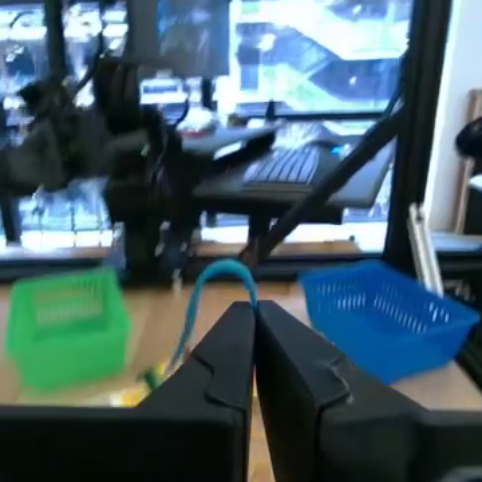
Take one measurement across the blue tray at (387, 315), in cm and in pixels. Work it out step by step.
Actual size: about 17.0 cm
Edges: (300, 280), (452, 357)
Size in pixels = sqrt((452 - 300)^2 + (357 - 280)^2) = 170 px
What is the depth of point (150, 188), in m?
0.55
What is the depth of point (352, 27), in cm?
253.3
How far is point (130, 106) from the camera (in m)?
0.49
